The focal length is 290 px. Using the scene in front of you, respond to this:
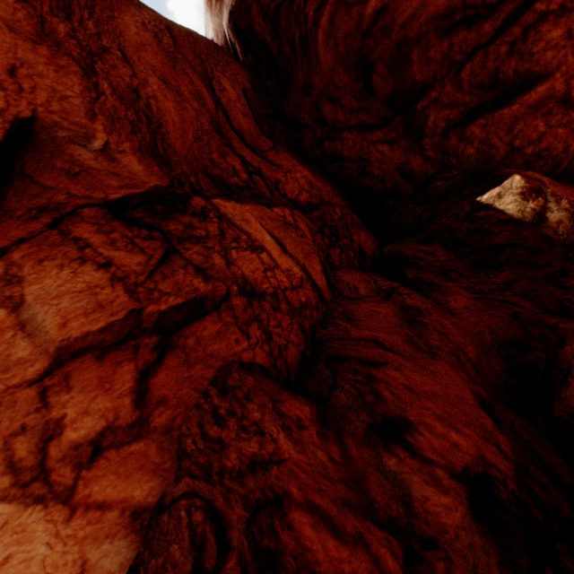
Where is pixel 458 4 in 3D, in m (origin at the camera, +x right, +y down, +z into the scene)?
(3.80, -6.25, 6.34)

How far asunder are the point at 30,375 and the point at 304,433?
9.31 ft

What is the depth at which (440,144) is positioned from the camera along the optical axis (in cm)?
808

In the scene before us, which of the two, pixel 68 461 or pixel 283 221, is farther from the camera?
pixel 283 221

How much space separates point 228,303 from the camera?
13.6ft

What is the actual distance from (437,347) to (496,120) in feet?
20.7

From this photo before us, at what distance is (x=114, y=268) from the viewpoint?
3.72 m

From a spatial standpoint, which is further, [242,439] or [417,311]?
[417,311]

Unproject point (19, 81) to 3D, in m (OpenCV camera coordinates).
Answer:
(-4.39, -3.37, 4.70)

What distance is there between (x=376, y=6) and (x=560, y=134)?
17.8 ft

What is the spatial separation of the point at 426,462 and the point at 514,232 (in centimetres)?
548

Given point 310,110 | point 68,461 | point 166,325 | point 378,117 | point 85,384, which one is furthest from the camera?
point 310,110

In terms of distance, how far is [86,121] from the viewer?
504 cm

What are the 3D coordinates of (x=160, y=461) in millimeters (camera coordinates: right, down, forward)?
(-1280, 1759, 2895)

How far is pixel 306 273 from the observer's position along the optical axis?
575 centimetres

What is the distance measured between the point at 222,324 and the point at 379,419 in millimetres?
2246

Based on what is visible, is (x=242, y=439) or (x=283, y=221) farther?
(x=283, y=221)

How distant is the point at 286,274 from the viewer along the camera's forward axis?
5289mm

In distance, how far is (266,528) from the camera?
2207 mm

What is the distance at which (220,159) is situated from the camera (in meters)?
6.49

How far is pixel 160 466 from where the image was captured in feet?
9.45

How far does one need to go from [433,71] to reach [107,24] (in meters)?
7.69

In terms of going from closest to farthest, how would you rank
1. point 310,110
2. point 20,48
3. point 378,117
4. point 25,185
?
point 25,185 → point 20,48 → point 378,117 → point 310,110
